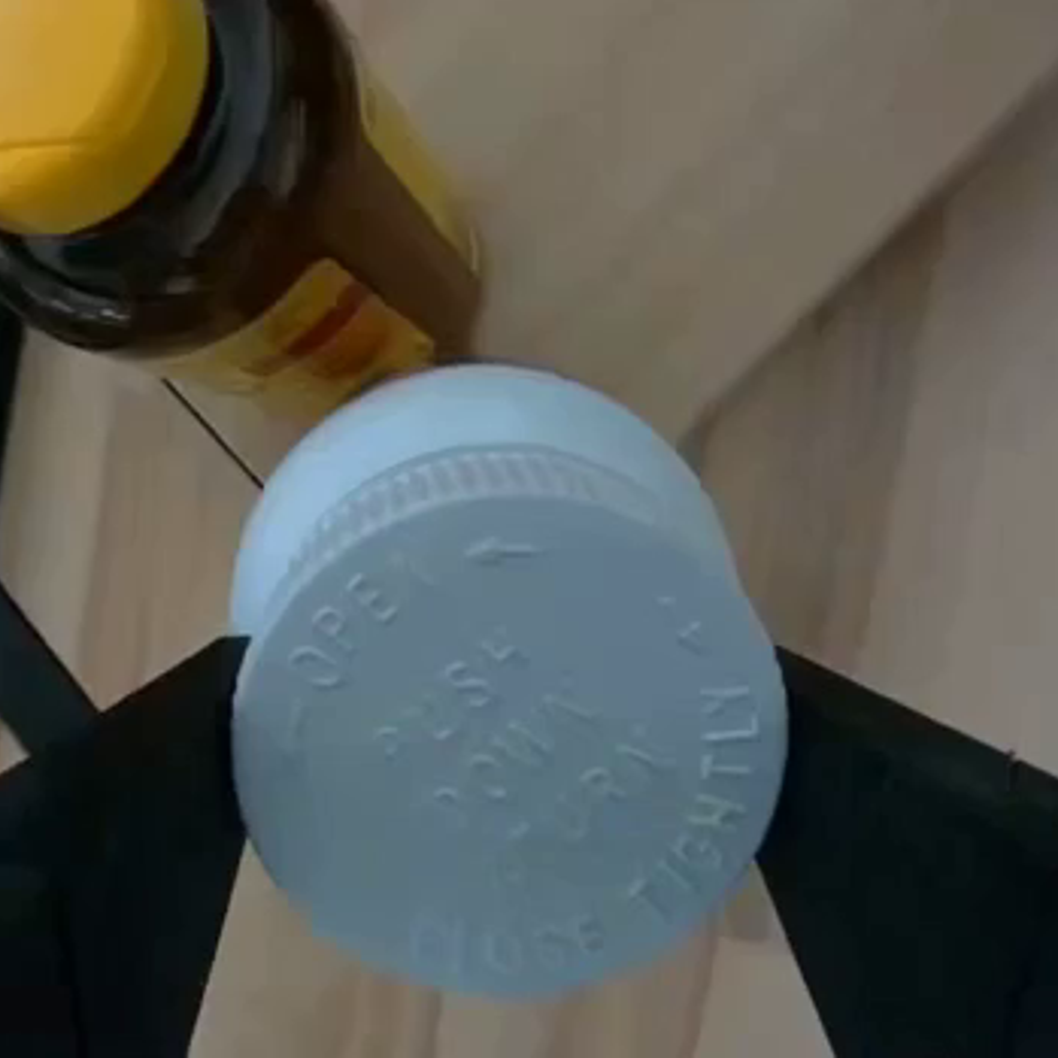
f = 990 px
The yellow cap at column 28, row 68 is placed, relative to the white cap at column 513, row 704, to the left in this shot.
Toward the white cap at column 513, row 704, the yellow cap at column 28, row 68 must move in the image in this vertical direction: down.
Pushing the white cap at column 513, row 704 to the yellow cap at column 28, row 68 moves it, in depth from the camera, farther
